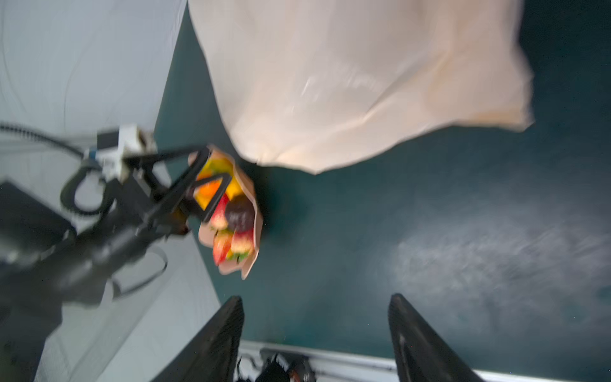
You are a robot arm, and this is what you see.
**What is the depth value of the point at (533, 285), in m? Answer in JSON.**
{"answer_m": 0.189}

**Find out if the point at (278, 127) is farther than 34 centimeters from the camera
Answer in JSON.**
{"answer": false}

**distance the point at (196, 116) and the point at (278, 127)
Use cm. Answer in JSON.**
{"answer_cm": 38.7}

